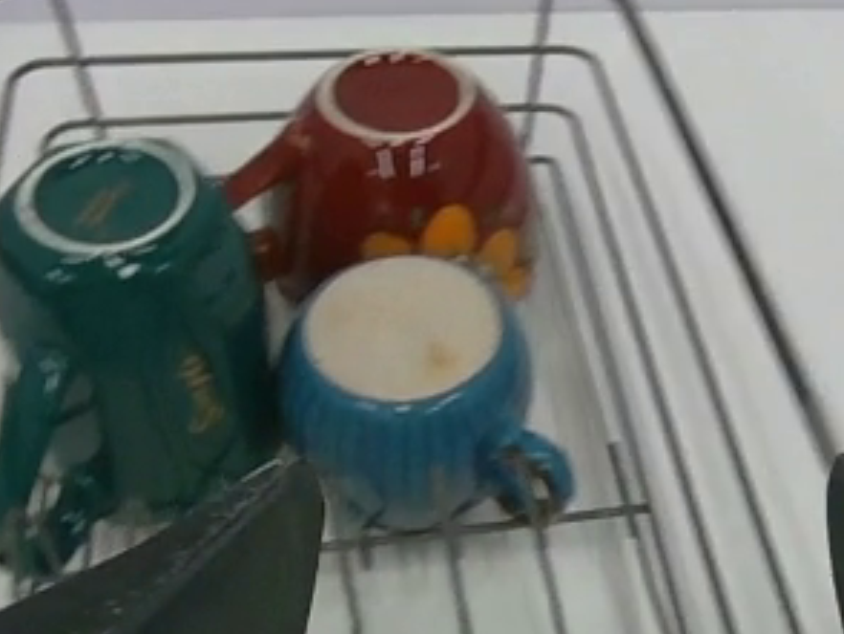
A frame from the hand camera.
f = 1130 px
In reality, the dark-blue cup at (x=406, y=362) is 3.1 inches wide.
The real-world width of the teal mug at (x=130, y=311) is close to 2.9 inches.
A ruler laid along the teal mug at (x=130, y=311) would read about 4.6 inches.
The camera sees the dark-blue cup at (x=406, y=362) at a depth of 13.7 inches.
